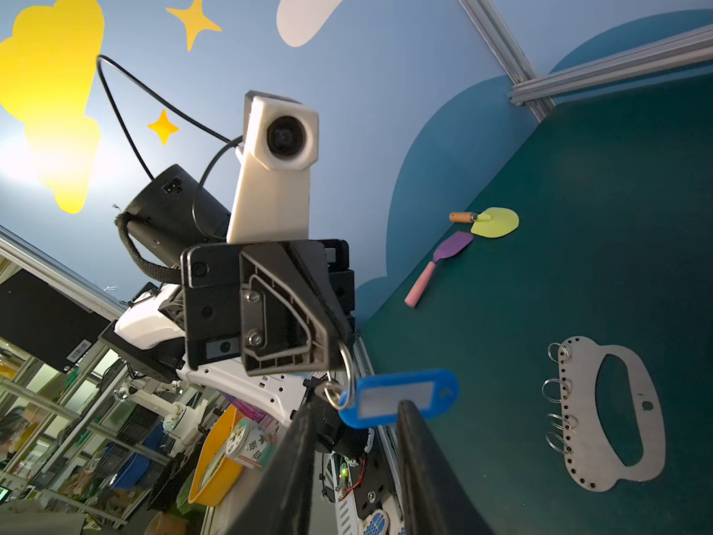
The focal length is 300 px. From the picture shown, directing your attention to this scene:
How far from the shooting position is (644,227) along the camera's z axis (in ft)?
1.29

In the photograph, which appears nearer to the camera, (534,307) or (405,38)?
(534,307)

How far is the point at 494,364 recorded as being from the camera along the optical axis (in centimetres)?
44.7

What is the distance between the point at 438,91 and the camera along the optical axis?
2.242 feet

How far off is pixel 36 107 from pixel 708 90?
1.15 m

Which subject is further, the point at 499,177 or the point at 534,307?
the point at 499,177

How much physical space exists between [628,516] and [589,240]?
0.31 m

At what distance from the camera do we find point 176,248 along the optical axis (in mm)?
224

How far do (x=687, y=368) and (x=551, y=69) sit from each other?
2.052ft

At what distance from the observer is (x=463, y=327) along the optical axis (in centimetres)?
53.0

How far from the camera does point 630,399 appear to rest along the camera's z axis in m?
0.31

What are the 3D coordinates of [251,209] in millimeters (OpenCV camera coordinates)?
(-56, -30, 158)

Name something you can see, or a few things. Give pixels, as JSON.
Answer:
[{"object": "keyring", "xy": [566, 423]}, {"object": "keys", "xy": [399, 398]}]

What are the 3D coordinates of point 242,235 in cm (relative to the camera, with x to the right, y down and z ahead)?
(-6.1, -1.7, 16.0)

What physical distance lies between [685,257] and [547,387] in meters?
0.20

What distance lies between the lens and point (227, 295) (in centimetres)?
16.2

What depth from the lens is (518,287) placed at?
0.49 metres

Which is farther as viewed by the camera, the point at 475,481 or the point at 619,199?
the point at 619,199
